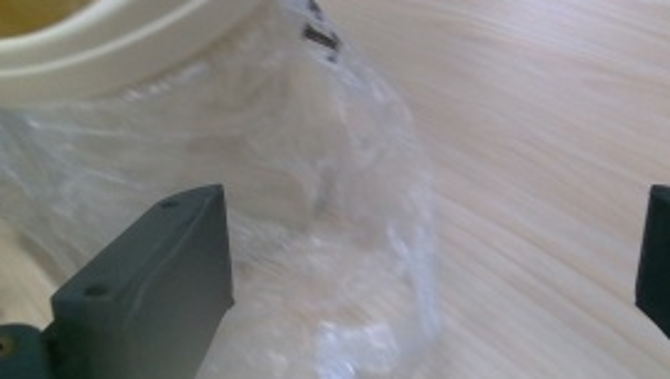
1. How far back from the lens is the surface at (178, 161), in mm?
211 millimeters
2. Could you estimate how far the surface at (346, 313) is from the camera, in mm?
254 millimeters
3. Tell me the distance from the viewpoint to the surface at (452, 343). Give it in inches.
9.3 inches
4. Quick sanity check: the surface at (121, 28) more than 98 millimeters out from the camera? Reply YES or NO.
YES
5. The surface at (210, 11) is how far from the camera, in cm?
17.7 centimeters
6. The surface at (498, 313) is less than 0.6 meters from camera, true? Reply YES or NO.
YES
